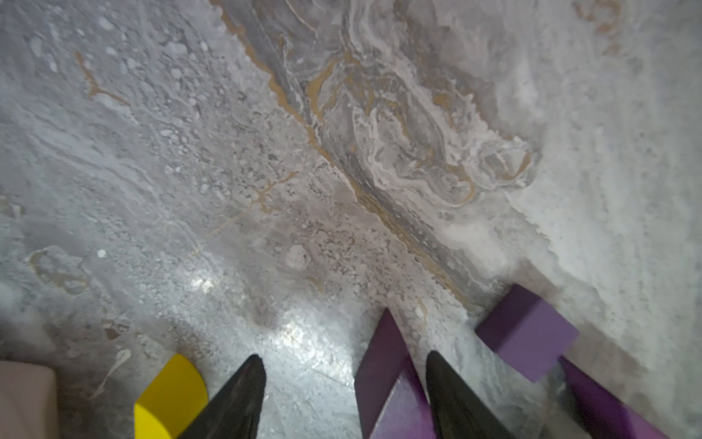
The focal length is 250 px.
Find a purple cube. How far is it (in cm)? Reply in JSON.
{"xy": [525, 331], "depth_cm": 10.5}
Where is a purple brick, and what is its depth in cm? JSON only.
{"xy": [610, 421], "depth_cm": 11.3}
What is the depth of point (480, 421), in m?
0.06
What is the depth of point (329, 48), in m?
0.09
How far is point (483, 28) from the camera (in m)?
0.09
